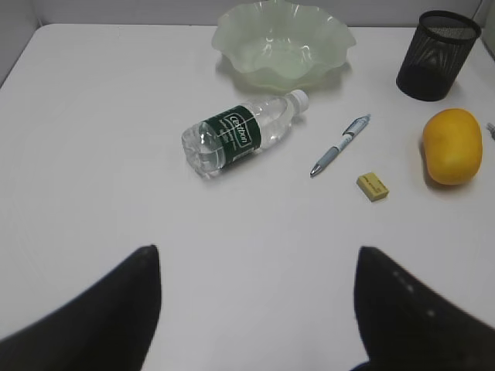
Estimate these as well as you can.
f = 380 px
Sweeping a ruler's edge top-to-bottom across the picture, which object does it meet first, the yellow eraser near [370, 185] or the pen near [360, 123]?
The pen.
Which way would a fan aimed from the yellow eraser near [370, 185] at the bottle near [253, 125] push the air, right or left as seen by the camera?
Left.
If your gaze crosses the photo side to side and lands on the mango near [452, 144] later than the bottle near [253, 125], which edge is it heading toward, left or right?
Right.
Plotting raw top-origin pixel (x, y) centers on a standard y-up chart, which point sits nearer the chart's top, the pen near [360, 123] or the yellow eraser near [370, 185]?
The yellow eraser.
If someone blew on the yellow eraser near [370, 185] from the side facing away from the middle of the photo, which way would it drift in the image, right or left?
Left.
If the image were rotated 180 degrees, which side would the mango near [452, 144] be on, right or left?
Left.
